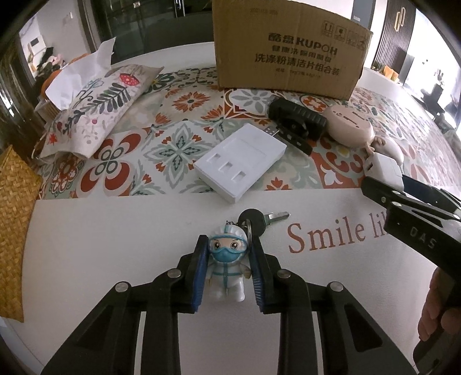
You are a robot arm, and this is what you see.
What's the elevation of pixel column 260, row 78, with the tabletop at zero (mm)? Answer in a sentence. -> It's 23mm up.
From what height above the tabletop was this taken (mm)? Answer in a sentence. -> It's 132mm up.
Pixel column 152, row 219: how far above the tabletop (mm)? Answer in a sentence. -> It's 0mm up.
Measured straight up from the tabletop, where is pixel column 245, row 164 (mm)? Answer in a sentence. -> It's 16mm up.
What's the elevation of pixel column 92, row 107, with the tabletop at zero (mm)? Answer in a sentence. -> It's 52mm up.
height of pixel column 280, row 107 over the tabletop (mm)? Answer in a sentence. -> Its height is 25mm.
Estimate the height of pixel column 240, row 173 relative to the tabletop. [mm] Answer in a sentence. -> It's 16mm up.
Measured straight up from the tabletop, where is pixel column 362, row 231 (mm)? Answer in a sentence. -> Its height is 0mm.
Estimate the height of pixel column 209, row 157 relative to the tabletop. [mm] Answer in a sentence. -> It's 17mm up.
